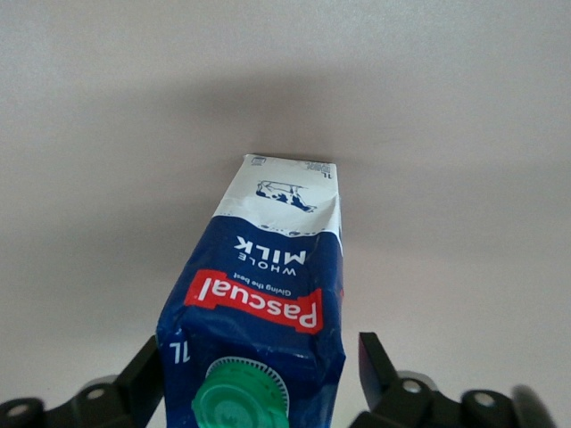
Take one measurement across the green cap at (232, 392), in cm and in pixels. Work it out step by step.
True size ≈ 3.3 cm
Opposite edges: (197, 392), (286, 392)
Size in pixels = 286 - 197 = 89 px
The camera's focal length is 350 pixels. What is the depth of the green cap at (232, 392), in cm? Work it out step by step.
Depth = focal length × true size / size in pixels = 350 × 3.3 / 89 = 13.0 cm
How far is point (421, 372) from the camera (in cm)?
37.3
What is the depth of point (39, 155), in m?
0.297
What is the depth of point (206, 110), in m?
0.269
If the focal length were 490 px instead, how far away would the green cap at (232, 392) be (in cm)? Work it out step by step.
Depth = focal length × true size / size in pixels = 490 × 3.3 / 89 = 18.2 cm
